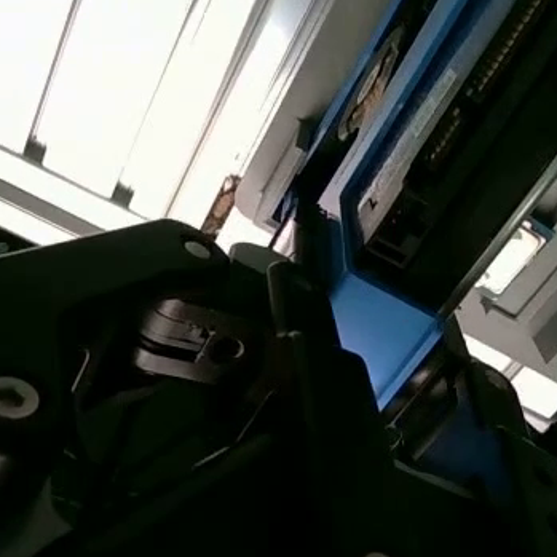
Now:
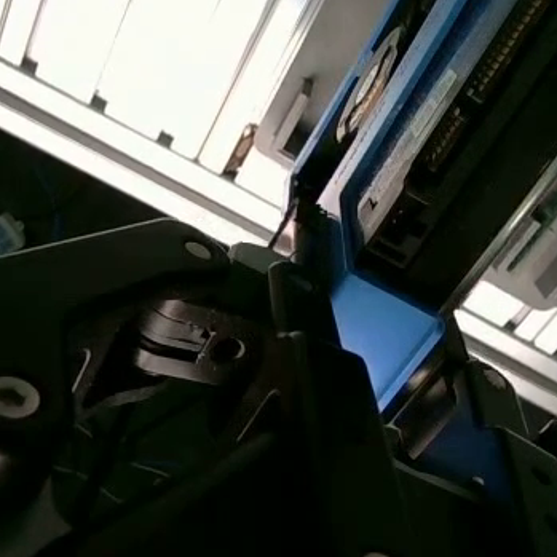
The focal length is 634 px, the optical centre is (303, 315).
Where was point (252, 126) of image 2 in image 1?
[234, 179]
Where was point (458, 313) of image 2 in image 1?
hidden
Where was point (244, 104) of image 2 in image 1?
[223, 153]
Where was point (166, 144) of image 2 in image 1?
[124, 202]
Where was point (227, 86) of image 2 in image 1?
[199, 131]
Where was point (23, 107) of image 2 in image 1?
out of view
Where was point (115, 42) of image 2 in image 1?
[52, 75]
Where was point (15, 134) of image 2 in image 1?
out of view
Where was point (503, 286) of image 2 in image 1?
[554, 373]
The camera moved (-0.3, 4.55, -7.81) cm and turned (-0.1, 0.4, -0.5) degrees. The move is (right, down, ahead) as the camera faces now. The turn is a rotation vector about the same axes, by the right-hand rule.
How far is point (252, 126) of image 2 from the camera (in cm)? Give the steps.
Match in image 1: (234, 179)
Lens distortion: small
With the camera's turn undone = (234, 179) rotated by (0.1, -0.4, 0.5) degrees = (231, 177)
Disparity in y = 177 - 126 = 51 px
Pixels from centre = 177 - 315 = -138 px
Depth = (focal length · move down - pixels from centre · move ahead) / disparity = (634 · 4.55 - (-138) · (-7.81)) / 51 = (2884.7 - 1077.78) / 51 = 1806.92 / 51 = 35.4 cm
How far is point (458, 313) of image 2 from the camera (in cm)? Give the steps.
Match in image 1: hidden, so can't triangulate
Depth by eye ≈ 39.7 cm
